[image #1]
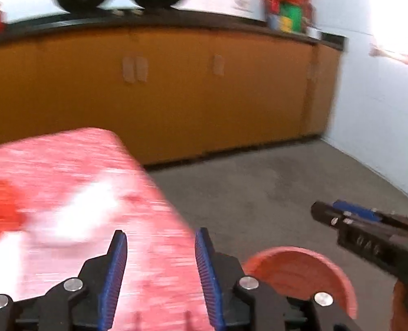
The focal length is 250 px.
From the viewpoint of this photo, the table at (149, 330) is 17.2 cm away.
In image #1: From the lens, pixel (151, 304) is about 19.4 cm away.
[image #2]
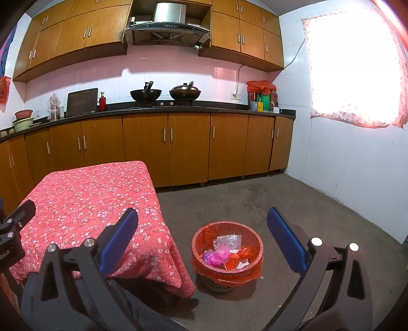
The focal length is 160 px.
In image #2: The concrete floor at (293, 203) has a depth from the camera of 125.8 cm.
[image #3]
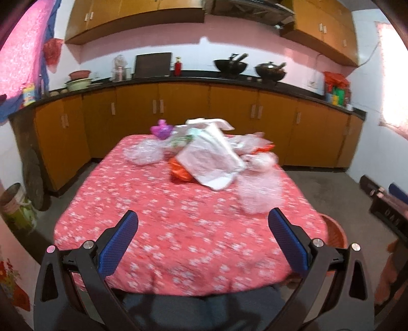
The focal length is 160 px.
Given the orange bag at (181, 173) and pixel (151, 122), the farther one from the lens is pixel (151, 122).
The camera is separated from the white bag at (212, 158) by 34.5 cm.
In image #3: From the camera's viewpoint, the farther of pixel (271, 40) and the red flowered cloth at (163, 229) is pixel (271, 40).
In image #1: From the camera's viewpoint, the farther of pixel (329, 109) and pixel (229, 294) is pixel (329, 109).
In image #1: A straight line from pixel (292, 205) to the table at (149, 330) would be 112.2 cm long.
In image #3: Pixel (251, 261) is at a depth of 19.7 cm.
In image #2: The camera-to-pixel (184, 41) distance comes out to 137.2 cm.
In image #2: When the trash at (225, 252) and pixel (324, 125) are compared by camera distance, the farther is pixel (324, 125).
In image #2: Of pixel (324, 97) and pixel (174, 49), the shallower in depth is pixel (324, 97).
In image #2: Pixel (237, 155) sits 159.0 cm from the camera.
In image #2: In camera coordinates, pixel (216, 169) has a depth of 155.7 cm.
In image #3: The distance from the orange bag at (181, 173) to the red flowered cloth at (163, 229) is 13.5 cm.
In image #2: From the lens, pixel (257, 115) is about 151.7 cm away.
